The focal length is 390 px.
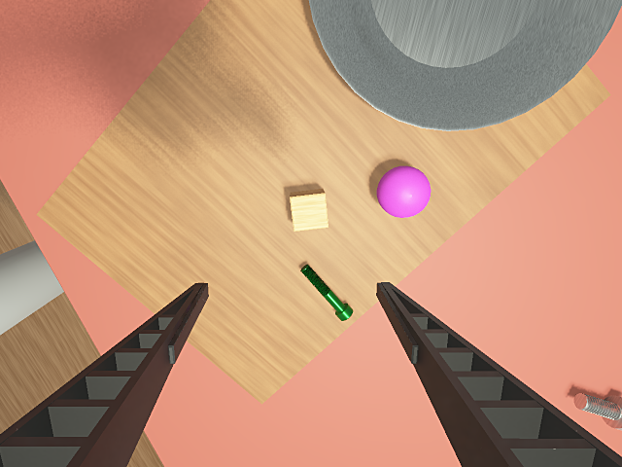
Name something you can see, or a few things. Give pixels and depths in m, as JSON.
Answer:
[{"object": "ball", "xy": [403, 192], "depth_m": 0.305}, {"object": "block", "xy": [309, 209], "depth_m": 0.318}, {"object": "bolt", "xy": [328, 294], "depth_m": 0.355}]

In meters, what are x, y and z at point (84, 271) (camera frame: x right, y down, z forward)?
(-0.217, 0.037, 0.355)

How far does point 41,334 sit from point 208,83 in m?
1.185

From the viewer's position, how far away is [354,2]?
300 millimetres

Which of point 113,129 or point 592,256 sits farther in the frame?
point 592,256

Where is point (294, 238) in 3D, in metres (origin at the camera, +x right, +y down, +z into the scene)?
(-0.015, 0.005, 0.354)

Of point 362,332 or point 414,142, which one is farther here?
point 362,332

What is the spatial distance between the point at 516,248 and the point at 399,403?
0.191m

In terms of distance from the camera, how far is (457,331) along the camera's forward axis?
38.5 centimetres

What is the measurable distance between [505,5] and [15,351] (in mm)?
1464

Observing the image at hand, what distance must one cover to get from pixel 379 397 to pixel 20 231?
1124mm

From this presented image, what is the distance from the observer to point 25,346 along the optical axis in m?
1.139

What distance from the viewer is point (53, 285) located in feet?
1.700

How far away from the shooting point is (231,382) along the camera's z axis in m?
0.390

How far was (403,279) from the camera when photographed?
370 millimetres

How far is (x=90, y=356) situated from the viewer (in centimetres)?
115.6

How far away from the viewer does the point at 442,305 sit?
378mm
